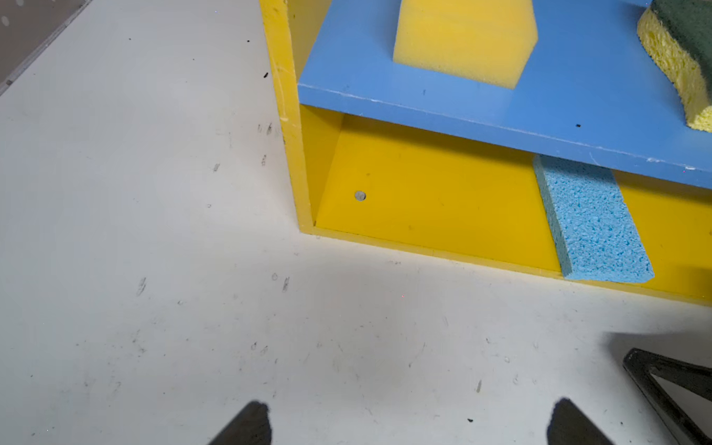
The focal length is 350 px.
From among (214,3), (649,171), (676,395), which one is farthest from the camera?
(214,3)

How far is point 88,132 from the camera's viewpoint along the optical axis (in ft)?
1.147

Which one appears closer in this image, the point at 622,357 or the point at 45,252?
the point at 622,357

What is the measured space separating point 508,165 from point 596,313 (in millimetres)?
147

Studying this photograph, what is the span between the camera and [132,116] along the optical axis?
1.185 ft

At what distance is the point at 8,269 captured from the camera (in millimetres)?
285

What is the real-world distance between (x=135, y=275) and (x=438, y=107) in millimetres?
244

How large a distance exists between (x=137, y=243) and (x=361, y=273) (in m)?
0.171

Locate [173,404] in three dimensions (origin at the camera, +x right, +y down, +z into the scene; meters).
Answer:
(-0.110, 0.106, 0.242)

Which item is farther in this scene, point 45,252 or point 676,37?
point 45,252

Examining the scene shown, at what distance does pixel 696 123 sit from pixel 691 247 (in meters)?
0.184

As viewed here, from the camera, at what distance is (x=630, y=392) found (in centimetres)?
24.2

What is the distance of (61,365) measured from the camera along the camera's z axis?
0.254 meters

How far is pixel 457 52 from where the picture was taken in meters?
0.179

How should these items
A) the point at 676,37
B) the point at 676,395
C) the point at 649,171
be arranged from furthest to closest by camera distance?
the point at 676,395
the point at 676,37
the point at 649,171

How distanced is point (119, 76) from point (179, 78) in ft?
0.177

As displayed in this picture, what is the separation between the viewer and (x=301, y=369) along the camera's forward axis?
9.93 inches

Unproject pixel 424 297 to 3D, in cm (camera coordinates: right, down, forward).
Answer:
(5.6, 5.6, 27.7)

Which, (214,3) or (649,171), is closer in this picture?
(649,171)

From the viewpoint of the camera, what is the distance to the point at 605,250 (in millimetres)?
273

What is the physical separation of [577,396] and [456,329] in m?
0.098

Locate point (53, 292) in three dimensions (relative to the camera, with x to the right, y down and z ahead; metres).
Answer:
(-0.203, 0.044, 0.278)

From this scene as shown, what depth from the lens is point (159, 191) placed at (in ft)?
1.050
